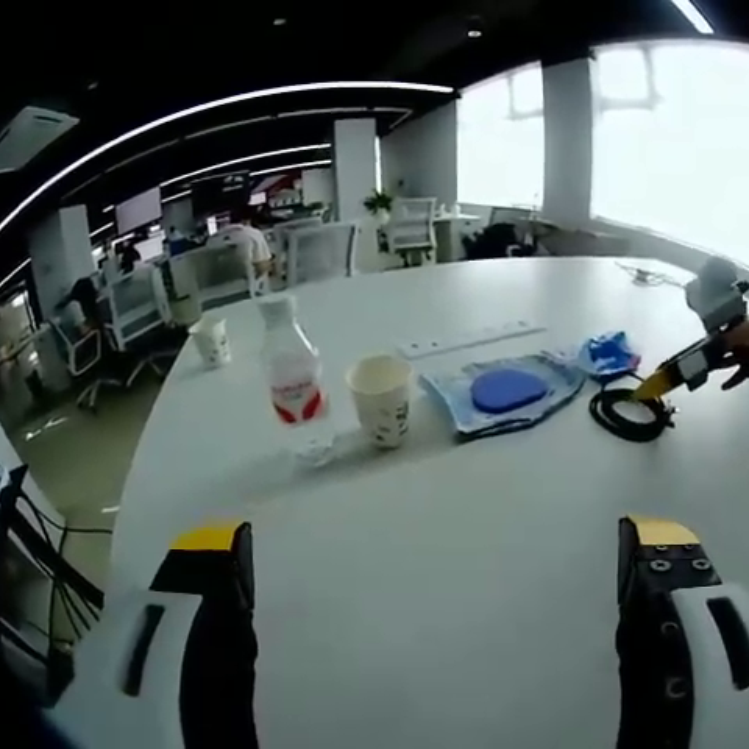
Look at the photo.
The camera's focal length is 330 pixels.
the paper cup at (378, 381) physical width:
5 centimeters.
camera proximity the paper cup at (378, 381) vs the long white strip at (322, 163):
The paper cup.
